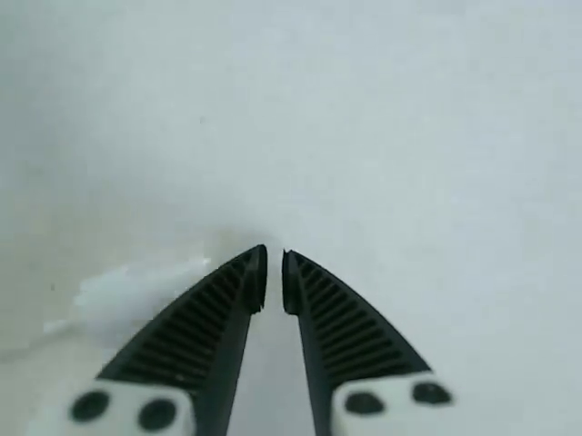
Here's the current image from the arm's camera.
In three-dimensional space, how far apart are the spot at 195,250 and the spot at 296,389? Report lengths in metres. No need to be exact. The spot at 195,250 and the spot at 296,389 sit about 0.07m from each other.
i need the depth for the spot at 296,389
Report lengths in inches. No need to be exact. The distance between the lens and the spot at 296,389 is 7in.
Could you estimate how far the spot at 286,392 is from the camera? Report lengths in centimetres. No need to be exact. Seen from the camera, the spot at 286,392 lies at a depth of 17cm.
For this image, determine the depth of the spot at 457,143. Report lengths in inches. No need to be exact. Relative to the camera, the spot at 457,143 sits at a depth of 6in.
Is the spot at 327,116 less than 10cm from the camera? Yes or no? no
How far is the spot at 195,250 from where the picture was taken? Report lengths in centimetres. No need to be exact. Measured from the camera, the spot at 195,250 is 16cm away.
